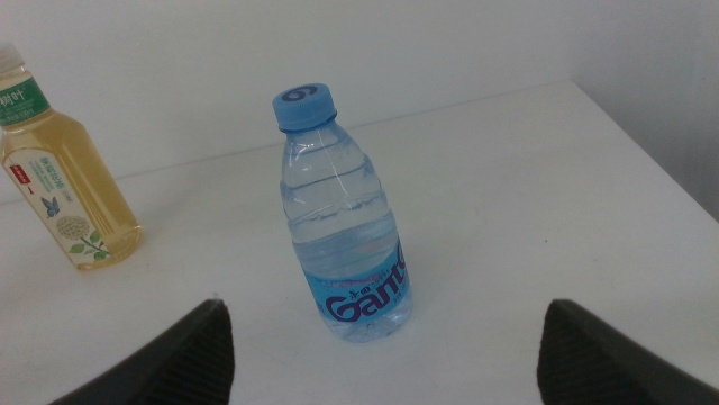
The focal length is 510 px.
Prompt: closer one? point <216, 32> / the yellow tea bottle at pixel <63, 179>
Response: The nearer one is the yellow tea bottle at pixel <63, 179>.

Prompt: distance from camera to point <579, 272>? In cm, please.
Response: Its depth is about 34.0 centimetres.

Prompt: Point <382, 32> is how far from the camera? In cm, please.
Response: Estimated at 58.3 centimetres.

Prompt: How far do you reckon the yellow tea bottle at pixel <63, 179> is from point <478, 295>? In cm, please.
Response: Roughly 35.4 centimetres in a straight line.

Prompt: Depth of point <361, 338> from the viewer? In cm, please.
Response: It's roughly 32.3 centimetres from the lens.

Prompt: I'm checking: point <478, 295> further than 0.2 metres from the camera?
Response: yep

